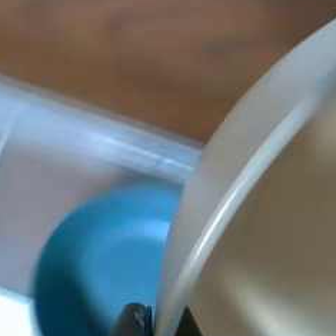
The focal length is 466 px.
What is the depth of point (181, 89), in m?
0.470
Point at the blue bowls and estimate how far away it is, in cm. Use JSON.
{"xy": [100, 266], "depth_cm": 41.0}
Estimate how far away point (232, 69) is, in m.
0.471
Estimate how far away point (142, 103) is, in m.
0.469
